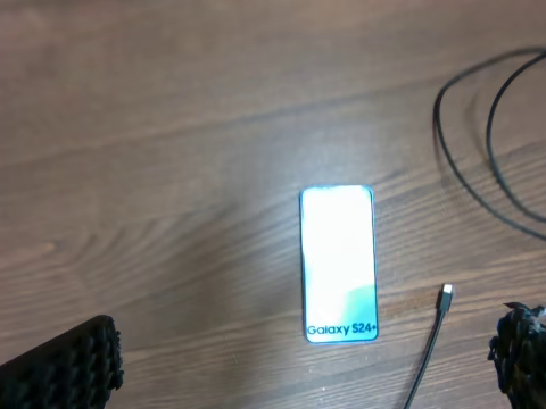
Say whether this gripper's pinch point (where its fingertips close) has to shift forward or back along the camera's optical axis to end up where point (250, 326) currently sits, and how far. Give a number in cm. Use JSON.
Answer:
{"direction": "forward", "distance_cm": 28.3}

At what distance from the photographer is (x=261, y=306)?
1.246 ft

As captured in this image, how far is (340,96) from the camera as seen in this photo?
1.324ft

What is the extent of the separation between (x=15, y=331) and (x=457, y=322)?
0.449 meters

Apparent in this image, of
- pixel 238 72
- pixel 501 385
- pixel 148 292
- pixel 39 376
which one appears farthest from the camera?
pixel 238 72

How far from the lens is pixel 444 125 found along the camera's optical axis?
401 millimetres

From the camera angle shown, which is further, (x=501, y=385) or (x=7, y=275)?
(x=7, y=275)

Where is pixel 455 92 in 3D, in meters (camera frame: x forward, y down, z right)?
(0.405, -0.127, 0.207)

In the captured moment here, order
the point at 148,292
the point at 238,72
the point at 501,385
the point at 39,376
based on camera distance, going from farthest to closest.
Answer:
the point at 238,72
the point at 148,292
the point at 501,385
the point at 39,376

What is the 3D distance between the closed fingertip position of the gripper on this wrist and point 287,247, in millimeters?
291

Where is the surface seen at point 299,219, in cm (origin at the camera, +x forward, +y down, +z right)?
(38.7, 1.6, 2.9)

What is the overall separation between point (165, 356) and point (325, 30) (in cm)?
38.7

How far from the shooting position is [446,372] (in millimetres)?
374

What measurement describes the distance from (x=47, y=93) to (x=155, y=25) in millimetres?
135

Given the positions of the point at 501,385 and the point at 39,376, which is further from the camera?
the point at 501,385

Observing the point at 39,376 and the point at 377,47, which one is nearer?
the point at 39,376

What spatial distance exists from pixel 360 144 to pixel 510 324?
1.078 ft

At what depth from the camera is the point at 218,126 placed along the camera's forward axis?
0.399m

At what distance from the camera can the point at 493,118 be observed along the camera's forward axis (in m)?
0.401

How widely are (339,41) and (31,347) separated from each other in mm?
450

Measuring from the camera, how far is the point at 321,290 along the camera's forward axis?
37.4 cm

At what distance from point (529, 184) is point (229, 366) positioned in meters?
0.381

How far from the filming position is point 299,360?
0.375m

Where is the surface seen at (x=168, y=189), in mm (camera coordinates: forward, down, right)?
(392, -16, -107)

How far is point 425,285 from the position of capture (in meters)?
0.383

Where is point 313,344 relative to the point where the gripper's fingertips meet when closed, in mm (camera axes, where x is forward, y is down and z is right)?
(281, 110, 37)

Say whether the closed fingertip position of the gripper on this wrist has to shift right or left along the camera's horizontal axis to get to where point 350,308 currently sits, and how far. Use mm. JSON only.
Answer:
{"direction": "right", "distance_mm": 74}
